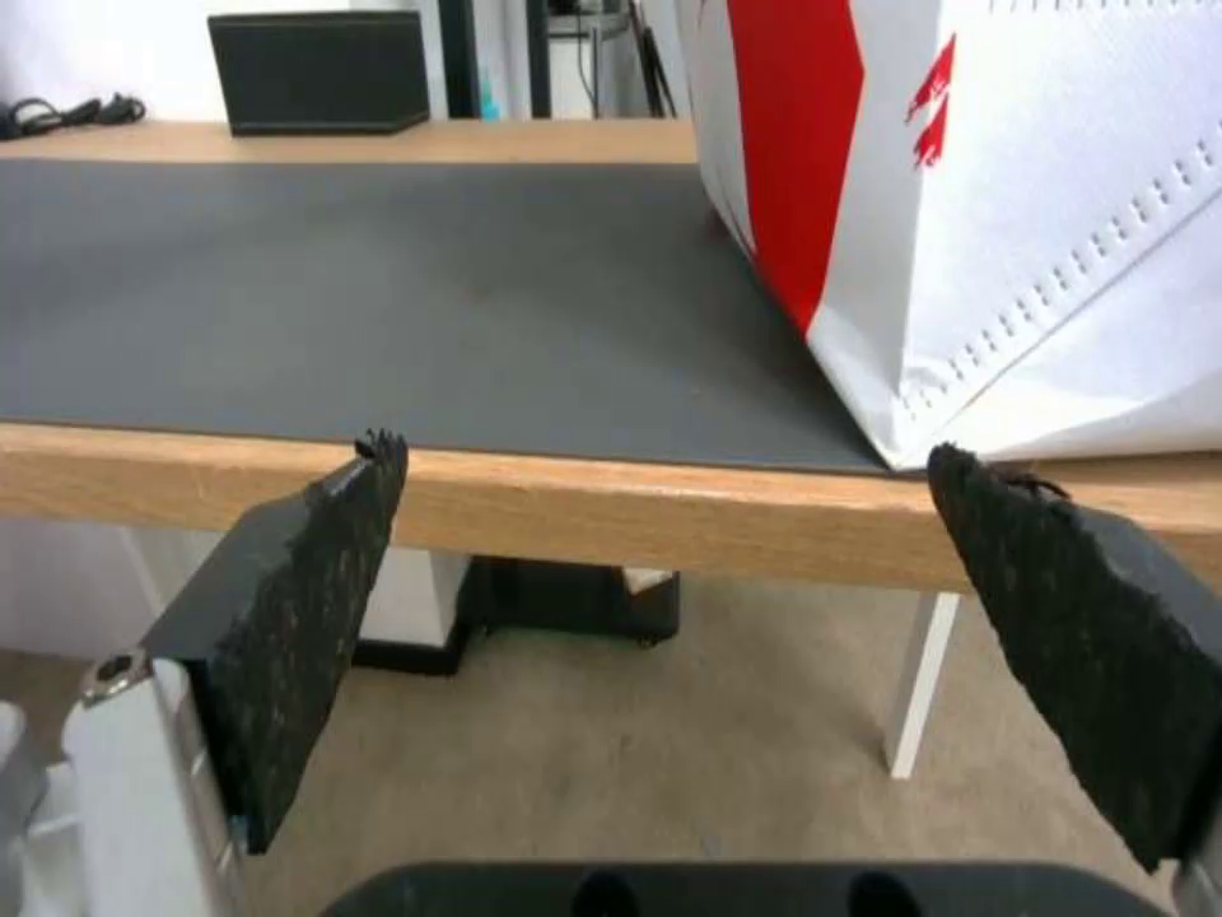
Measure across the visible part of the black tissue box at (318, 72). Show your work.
Actual size ≈ 22.8 cm
Edge pixels: (218, 74), (423, 71)
Apparent size = √((423 - 218)² + (74 - 71)²) = 205 px
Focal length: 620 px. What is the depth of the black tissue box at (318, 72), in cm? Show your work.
Depth = focal length × actual size / apparent size = 620 × 22.8 / 205 = 69.0 cm
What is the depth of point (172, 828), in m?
0.061
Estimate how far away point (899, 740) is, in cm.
102.8
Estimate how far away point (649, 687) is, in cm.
118.9
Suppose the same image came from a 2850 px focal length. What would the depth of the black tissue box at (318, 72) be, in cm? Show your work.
Depth = focal length × actual size / apparent size = 2850 × 22.8 / 205 = 317.0 cm
